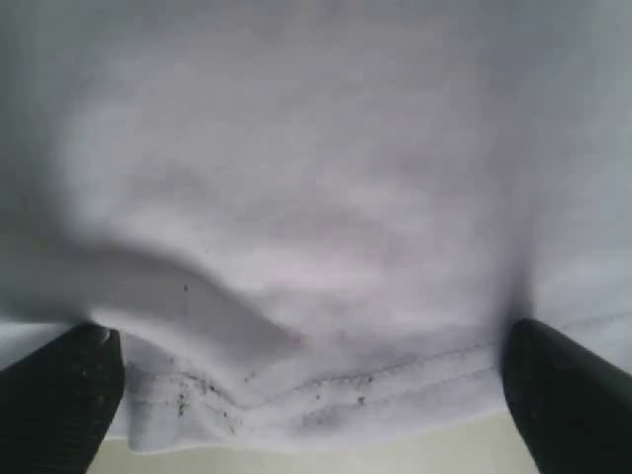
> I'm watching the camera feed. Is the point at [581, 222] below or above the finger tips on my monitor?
In the image, the point at [581, 222] is above the finger tips.
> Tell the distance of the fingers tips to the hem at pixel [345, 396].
The gap is 18mm.
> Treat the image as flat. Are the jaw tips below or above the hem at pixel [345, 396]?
In the image, the jaw tips are above the hem at pixel [345, 396].
